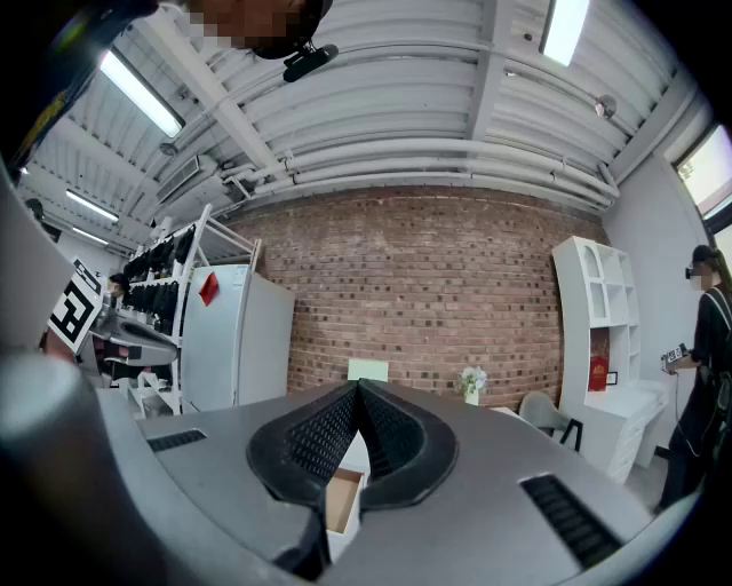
<question>Is the distance from the camera to pixel (387, 231) greater than the distance to pixel (423, 363)?</question>
<answer>yes</answer>
<question>Calculate the distance from pixel (480, 165) to pixel (246, 174). [meters]</question>
<answer>2.000</answer>
<question>Estimate depth: pixel (246, 174). [meters]</question>
<answer>1.237</answer>
